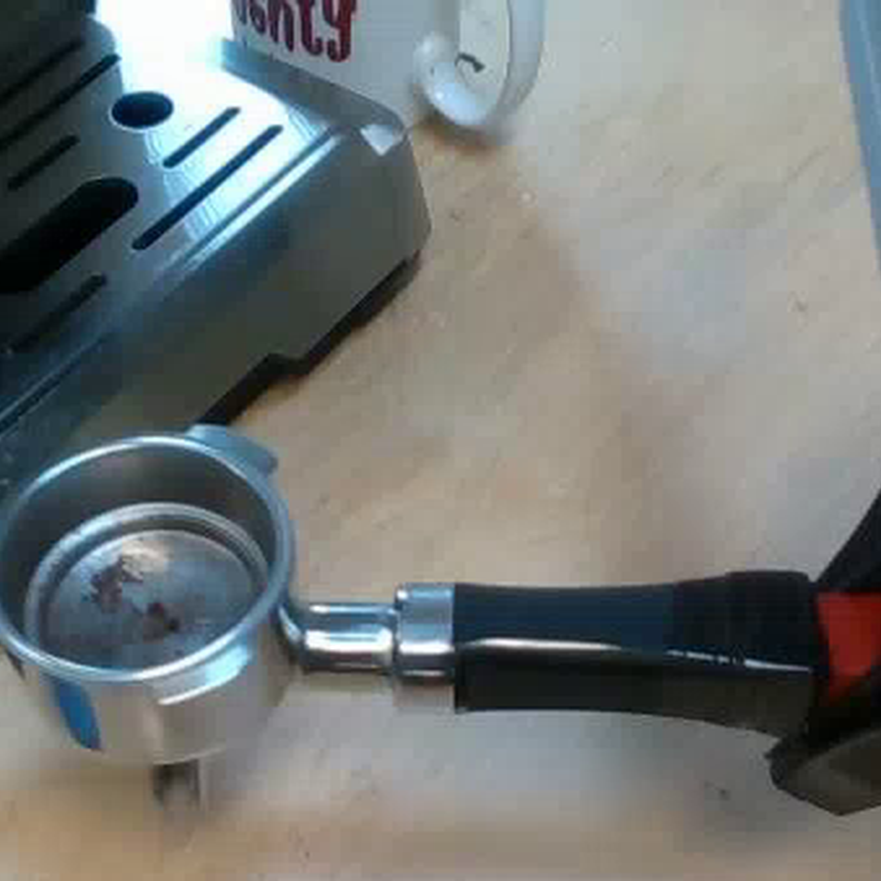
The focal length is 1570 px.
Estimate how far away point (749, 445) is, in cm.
46.8
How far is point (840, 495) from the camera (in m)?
0.455
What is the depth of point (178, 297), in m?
0.427
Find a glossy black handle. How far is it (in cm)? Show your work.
Pixel: (726, 651)
Edges: (456, 653), (825, 653)
Size in the image = 825 - 456 = 369 px
Actual size ≈ 7.0 cm
Depth = focal length × actual size / size in the image = 1570 × 7.0 / 369 = 29.8 cm
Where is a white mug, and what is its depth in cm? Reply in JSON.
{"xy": [391, 50], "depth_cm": 52.9}
